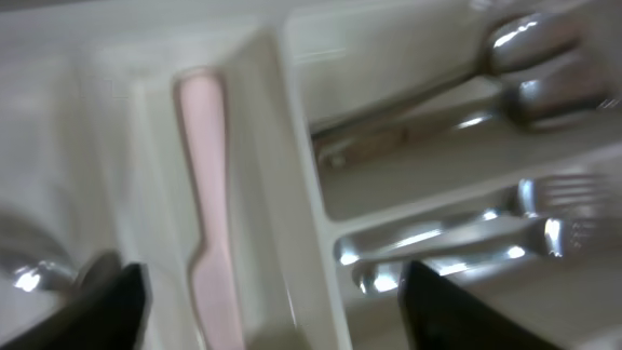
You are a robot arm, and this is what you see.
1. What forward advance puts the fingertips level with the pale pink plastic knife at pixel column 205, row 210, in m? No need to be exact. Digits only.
0.09
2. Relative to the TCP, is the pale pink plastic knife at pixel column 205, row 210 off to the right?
Nope
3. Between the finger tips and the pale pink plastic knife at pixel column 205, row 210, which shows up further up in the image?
The pale pink plastic knife at pixel column 205, row 210
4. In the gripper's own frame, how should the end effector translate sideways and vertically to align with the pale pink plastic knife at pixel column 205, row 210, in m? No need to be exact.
left 0.04, then down 0.04
